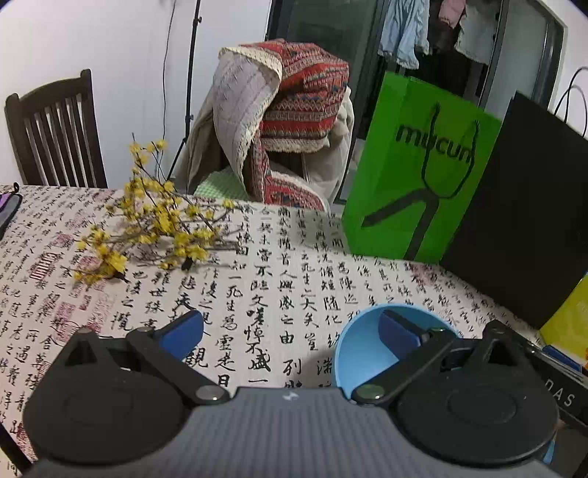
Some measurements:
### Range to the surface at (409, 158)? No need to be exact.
I'd say 34 cm.

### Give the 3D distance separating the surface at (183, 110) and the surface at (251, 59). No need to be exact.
It comes to 88 cm.

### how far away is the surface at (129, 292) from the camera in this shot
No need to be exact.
The surface at (129, 292) sits about 31 cm away.

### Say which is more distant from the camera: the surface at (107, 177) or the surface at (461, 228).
It's the surface at (107, 177).

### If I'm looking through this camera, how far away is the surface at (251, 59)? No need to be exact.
I'd say 74 cm.

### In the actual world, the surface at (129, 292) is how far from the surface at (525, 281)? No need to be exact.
Roughly 62 cm.

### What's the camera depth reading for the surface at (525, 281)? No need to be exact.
It's roughly 35 cm from the lens.

